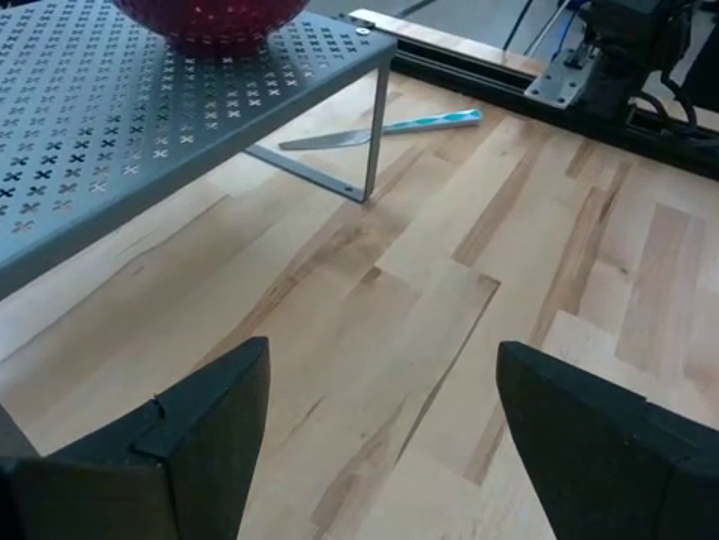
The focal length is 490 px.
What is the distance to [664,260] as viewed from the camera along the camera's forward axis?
408 mm

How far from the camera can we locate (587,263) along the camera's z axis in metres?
0.395

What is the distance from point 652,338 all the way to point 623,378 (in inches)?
1.96

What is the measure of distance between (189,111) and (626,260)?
1.156ft

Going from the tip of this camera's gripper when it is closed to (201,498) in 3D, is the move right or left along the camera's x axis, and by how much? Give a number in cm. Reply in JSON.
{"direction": "left", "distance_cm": 2.8}

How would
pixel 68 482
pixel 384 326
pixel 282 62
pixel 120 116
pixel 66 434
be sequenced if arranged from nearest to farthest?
1. pixel 68 482
2. pixel 120 116
3. pixel 66 434
4. pixel 282 62
5. pixel 384 326

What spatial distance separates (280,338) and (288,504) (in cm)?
10.4

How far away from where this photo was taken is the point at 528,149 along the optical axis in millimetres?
515

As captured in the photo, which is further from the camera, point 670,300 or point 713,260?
point 713,260

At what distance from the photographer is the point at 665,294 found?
37.9cm

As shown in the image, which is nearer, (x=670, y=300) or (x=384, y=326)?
(x=384, y=326)

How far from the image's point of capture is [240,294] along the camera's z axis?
0.335 meters

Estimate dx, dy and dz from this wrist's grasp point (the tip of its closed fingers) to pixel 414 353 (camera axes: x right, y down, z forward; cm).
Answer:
(2.9, 3.4, 20.5)

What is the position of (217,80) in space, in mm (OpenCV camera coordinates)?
(-78, -105, 265)

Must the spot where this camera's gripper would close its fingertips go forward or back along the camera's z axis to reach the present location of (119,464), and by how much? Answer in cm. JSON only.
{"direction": "back", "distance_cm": 5.5}

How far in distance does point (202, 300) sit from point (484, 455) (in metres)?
0.202

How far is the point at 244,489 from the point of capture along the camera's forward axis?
3.47 inches

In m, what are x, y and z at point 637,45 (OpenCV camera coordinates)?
(0.274, -0.221, 0.487)

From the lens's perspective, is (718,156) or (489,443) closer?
(489,443)

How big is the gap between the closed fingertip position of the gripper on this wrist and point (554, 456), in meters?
0.039

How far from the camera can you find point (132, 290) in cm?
32.7

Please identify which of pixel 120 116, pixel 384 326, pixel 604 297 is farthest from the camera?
pixel 604 297

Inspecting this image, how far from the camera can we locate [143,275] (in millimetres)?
338

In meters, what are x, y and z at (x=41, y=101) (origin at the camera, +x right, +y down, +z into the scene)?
(-0.158, -0.084, 0.233)

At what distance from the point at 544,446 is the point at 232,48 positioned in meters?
0.270

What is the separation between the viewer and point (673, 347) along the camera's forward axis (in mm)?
341

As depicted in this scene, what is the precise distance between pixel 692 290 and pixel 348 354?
0.280 m
